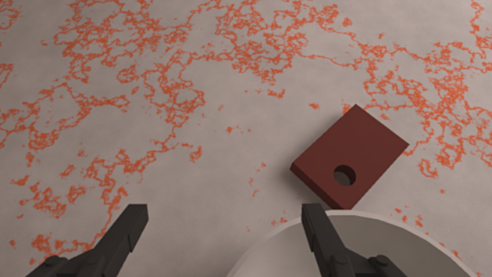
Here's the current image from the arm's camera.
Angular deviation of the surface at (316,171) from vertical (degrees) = 90
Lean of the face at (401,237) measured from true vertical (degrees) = 18
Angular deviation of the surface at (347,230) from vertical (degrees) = 27
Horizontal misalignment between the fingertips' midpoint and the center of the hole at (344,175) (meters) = 0.10
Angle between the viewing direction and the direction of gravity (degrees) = 28
